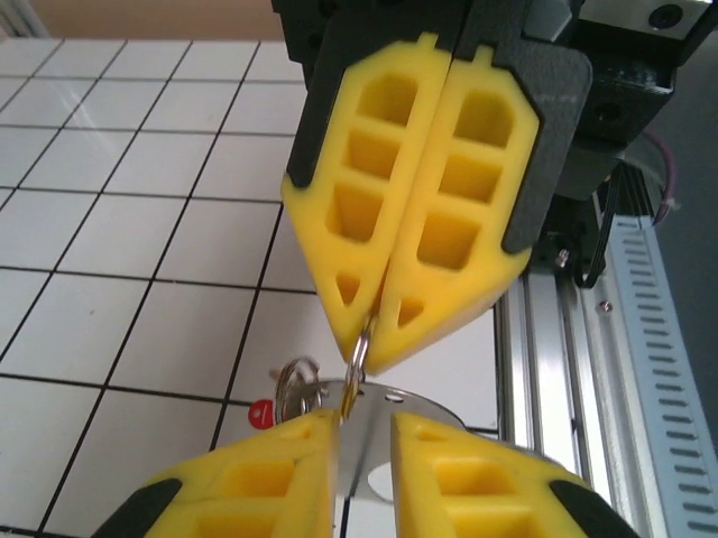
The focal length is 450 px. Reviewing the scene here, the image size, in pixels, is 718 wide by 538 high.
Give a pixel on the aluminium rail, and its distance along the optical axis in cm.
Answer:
(542, 359), 33.4 cm

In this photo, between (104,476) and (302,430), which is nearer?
(302,430)

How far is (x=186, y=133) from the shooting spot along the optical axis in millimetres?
509

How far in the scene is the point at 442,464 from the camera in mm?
71

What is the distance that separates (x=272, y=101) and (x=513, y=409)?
0.431 m

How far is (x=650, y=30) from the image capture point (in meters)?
0.099

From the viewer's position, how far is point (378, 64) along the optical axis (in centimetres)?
8.8

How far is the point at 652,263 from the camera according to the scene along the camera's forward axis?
373mm

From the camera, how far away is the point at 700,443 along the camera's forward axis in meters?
0.294

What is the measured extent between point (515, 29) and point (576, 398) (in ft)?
0.996

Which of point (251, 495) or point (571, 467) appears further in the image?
point (571, 467)

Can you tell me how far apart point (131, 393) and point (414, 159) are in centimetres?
33.5

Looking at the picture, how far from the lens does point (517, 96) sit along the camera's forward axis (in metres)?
0.084

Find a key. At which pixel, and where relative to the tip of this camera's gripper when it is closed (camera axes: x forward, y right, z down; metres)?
[260,413], offset (0.230, -0.072, 0.069)

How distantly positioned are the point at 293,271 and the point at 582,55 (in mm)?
328

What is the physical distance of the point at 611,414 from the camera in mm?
308

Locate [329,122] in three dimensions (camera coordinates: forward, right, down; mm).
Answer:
(89, -6, -30)

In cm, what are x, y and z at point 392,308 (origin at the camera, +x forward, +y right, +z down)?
(8.6, 0.7, 0.7)
